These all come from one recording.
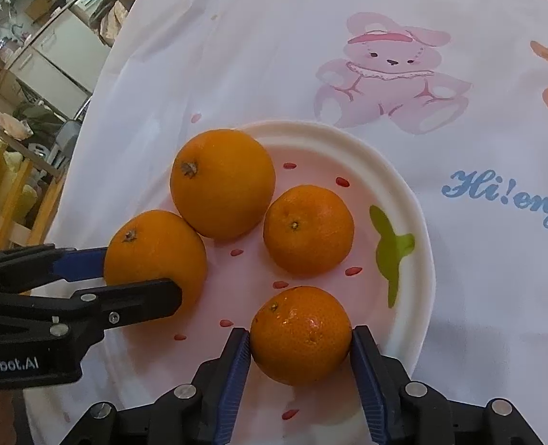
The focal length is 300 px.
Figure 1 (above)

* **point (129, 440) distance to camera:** 5.7 centimeters.
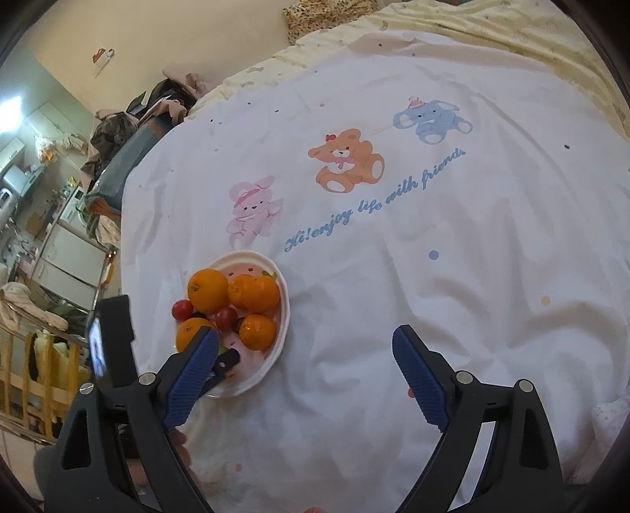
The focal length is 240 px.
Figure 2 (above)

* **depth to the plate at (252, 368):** 25.6 centimeters.
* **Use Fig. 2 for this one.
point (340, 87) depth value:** 44.4 centimeters.
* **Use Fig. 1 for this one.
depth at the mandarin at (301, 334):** 10.0 centimeters.
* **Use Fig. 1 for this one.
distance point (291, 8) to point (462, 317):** 31.9 centimeters.
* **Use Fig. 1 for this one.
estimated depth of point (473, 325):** 10.2 centimeters.
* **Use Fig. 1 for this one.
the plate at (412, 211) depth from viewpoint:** 12.1 centimeters.
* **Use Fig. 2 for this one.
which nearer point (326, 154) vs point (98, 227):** Point (326, 154).
